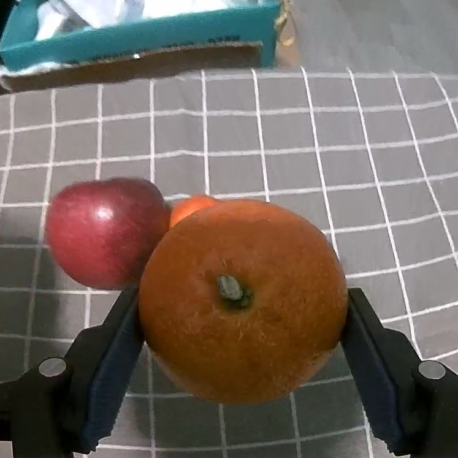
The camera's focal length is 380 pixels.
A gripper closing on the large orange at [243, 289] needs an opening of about 0.056 m.
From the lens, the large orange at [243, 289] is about 0.089 m away.
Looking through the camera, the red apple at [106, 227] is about 0.180 m away.
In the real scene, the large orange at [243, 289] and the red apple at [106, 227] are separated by 0.114 m, point to point.
